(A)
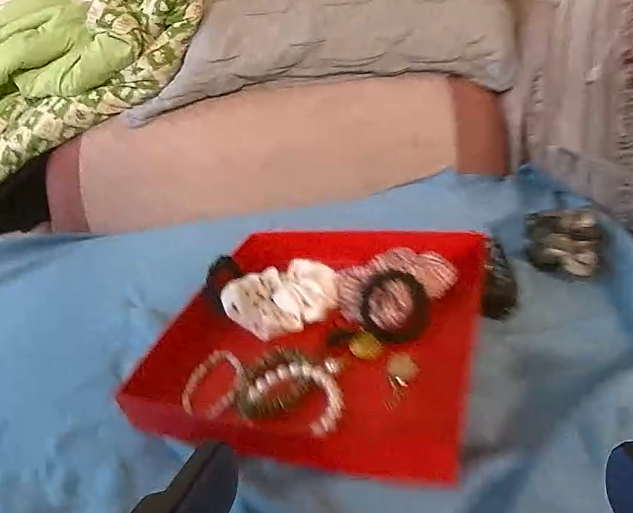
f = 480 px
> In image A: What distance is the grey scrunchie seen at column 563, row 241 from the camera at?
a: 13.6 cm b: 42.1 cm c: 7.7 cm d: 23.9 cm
b
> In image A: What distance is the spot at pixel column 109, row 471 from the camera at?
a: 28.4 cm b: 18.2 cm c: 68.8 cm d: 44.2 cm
a
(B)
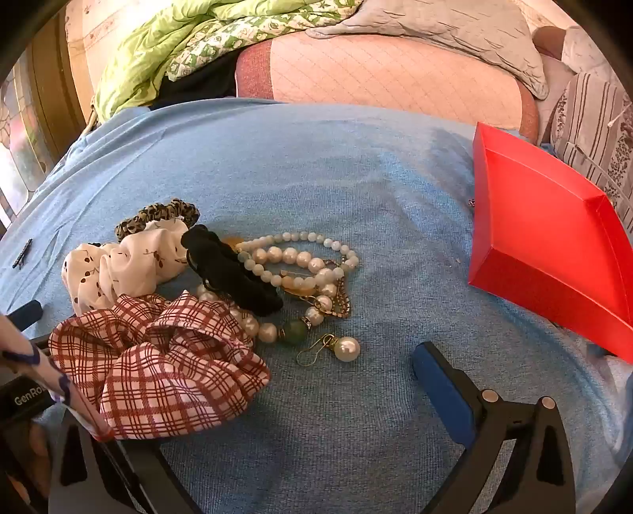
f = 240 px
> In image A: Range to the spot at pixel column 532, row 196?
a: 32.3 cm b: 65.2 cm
b
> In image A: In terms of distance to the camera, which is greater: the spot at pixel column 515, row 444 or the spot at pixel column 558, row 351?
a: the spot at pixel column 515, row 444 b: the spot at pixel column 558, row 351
b
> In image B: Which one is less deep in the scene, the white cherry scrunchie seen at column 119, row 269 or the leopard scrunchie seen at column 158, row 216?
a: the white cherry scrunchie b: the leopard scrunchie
a
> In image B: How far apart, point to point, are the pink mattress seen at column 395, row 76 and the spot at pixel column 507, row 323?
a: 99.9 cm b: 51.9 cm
b
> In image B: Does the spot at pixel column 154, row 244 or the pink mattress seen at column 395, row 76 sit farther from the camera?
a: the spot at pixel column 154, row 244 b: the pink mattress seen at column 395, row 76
b
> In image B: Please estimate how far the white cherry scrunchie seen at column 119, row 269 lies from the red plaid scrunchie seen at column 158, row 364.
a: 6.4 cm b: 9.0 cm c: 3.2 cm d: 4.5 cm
a
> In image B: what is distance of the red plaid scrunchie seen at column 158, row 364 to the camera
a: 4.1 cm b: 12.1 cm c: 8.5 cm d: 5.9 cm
d
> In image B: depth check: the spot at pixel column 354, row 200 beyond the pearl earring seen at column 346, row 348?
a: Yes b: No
a
